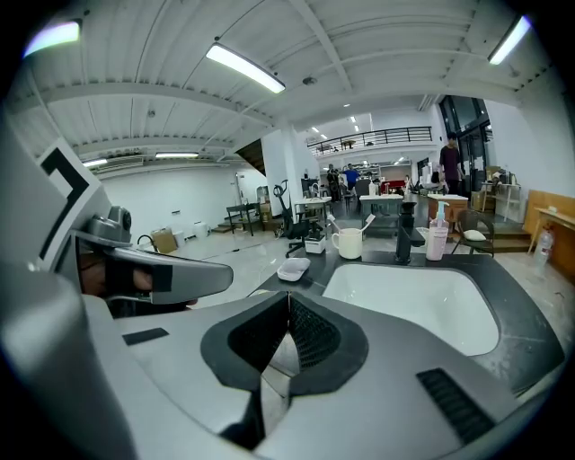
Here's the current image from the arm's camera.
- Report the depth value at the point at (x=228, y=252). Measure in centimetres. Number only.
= 272
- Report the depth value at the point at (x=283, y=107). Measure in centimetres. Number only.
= 241
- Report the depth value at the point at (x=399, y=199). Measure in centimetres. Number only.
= 177
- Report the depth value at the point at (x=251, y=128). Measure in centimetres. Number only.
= 313
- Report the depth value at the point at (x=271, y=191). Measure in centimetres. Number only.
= 373
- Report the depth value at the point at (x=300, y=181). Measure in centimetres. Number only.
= 312
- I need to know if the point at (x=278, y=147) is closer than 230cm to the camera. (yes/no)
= no
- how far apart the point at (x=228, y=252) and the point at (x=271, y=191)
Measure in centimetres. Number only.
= 198
